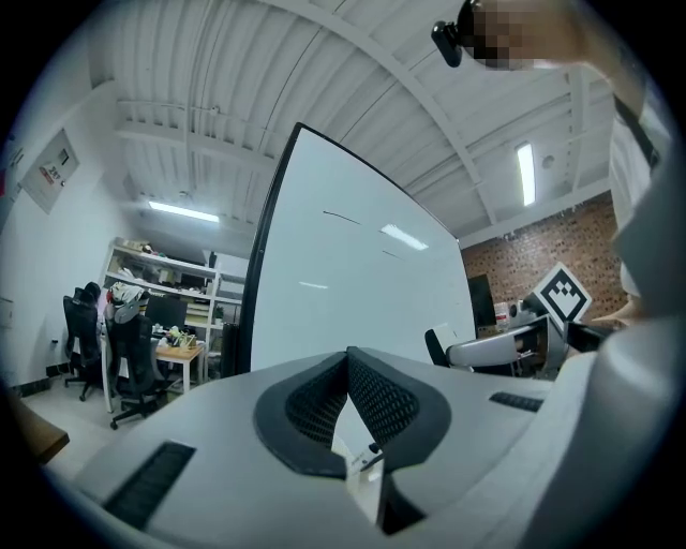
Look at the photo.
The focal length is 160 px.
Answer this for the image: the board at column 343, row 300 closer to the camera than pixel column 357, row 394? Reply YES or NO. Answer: NO
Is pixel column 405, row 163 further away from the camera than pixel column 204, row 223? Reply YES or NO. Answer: NO
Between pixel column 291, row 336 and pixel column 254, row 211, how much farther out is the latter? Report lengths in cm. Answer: approximately 213.7 cm
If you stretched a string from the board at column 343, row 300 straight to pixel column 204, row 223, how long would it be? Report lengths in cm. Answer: approximately 352.9 cm
